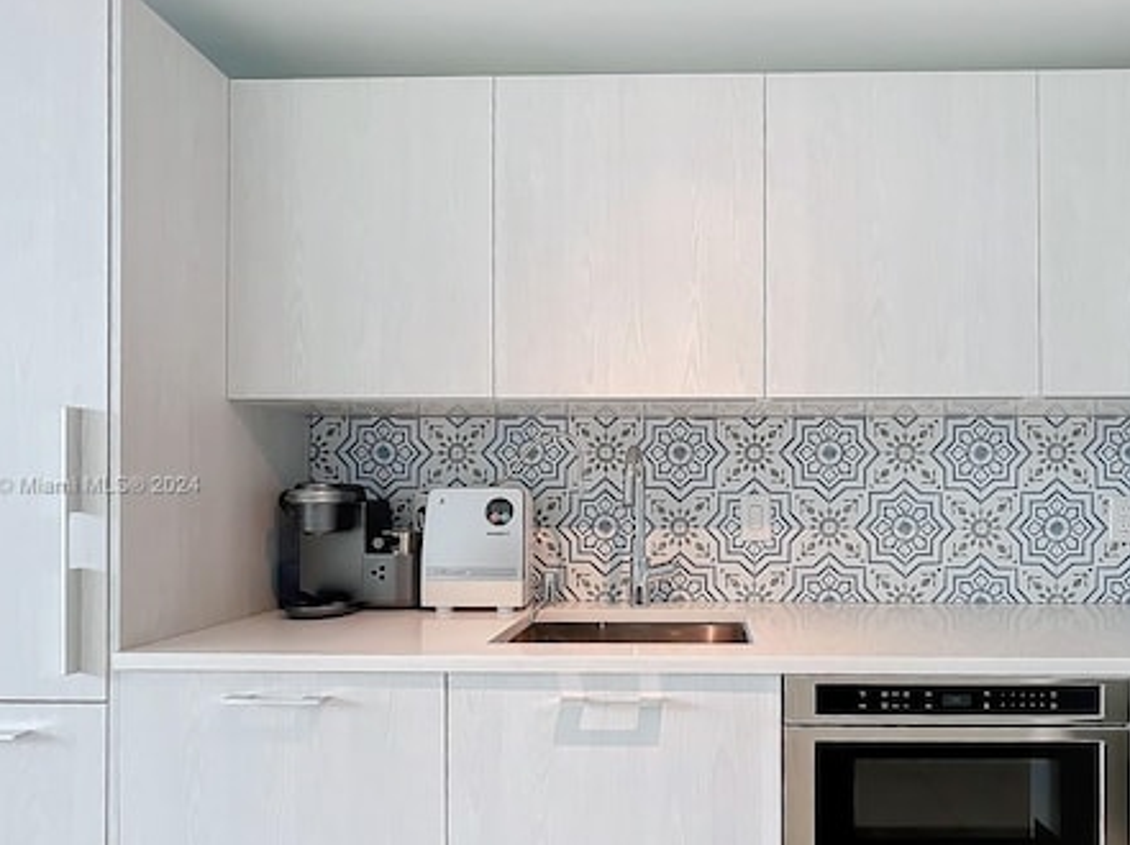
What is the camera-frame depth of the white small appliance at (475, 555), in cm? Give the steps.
Opposite edges: (475, 487), (475, 609)
Physical span across the line of sight: about 27.7 cm
Apparent span = 609 - 487 = 122 px
Focal length: about 1160 px
Distance = focal length * physical span / apparent span = 1160 * 27.7 / 122 = 263.4 cm
